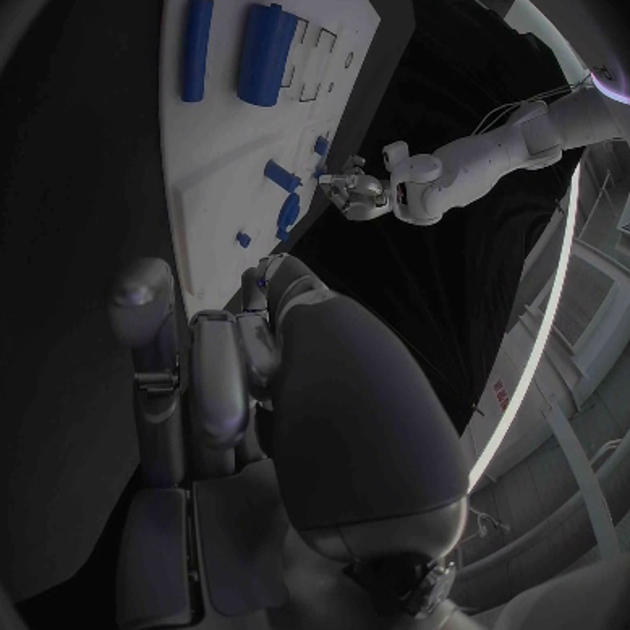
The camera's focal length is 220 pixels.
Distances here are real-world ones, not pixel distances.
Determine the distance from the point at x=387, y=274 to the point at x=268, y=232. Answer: Approximately 624 mm
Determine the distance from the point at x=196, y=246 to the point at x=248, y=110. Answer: Approximately 108 mm
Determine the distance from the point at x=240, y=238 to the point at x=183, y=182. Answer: Approximately 106 mm
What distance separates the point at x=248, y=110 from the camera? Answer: Approximately 155 mm
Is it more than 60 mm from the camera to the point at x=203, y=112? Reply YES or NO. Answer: YES
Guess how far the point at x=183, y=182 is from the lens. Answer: Approximately 134 mm
